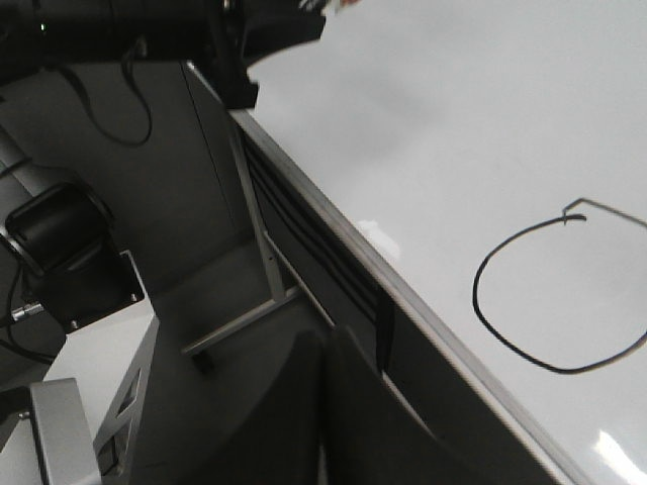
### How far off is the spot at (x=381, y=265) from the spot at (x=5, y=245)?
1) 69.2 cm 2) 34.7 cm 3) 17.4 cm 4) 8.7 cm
2)

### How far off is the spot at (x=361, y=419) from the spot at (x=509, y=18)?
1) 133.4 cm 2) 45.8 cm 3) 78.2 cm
2)

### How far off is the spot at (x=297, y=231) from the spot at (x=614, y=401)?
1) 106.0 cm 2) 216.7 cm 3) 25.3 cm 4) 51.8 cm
4)

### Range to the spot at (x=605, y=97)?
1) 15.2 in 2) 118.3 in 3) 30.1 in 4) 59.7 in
1)

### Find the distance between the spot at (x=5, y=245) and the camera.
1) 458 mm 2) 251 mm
1)

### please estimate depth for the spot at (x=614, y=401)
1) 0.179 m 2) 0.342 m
2)

